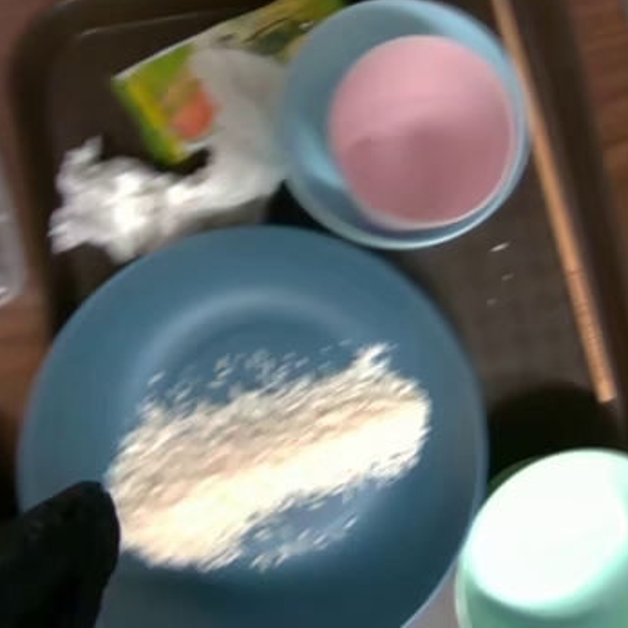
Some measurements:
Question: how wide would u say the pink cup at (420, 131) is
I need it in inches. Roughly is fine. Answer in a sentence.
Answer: The width across the pink cup at (420, 131) works out to 3 inches.

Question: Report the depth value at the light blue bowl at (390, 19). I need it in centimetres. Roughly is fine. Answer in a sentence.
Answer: The light blue bowl at (390, 19) appears at a camera distance of 28 centimetres.

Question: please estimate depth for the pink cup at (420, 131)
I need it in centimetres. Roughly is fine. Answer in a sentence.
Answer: The range from the camera to the pink cup at (420, 131) is 23 centimetres.

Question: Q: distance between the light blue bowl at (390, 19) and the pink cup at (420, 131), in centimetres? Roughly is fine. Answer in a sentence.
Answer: The vector from the light blue bowl at (390, 19) to the pink cup at (420, 131) has a length of 8 centimetres.

